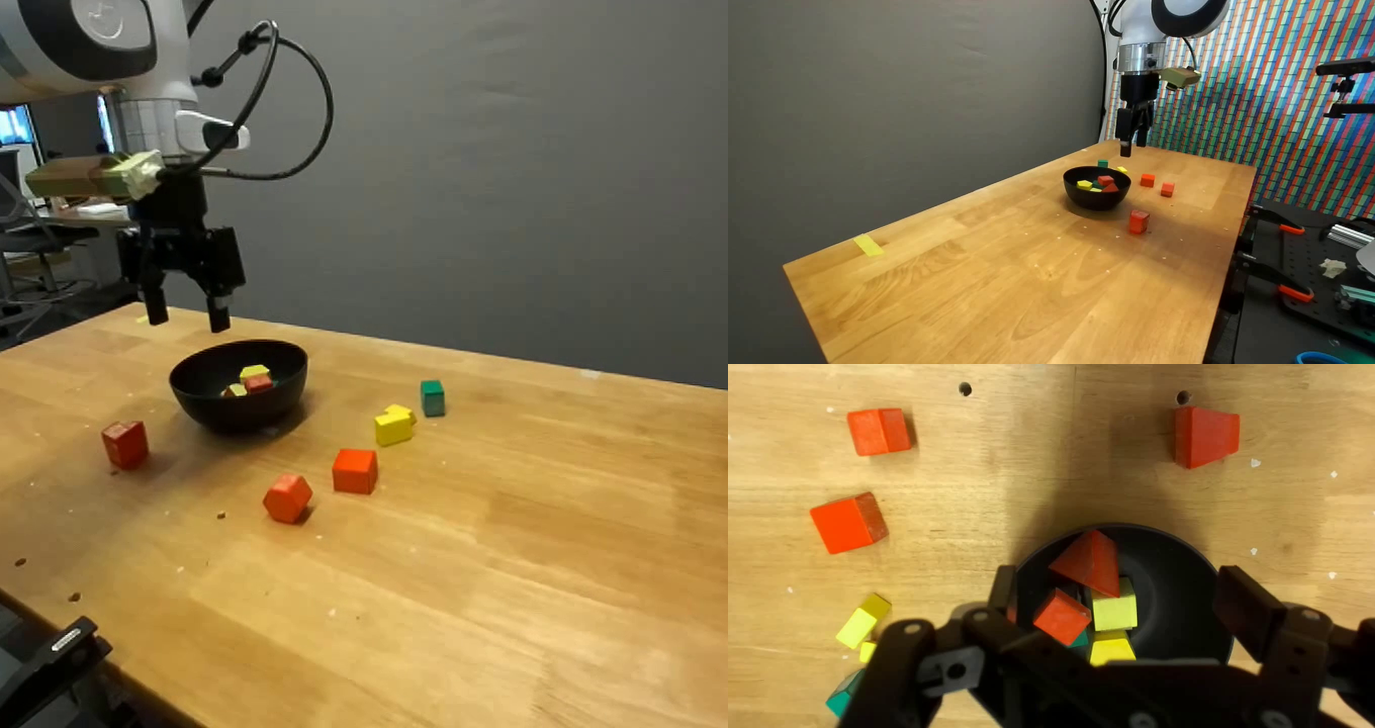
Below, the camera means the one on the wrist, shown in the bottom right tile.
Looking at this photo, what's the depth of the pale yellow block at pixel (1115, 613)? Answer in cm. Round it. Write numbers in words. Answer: Twenty-nine centimetres
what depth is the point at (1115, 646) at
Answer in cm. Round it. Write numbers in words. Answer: Twenty-nine centimetres
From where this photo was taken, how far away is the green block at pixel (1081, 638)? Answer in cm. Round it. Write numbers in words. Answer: Twenty-nine centimetres
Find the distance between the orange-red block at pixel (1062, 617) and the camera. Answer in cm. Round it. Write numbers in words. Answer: Twenty-six centimetres
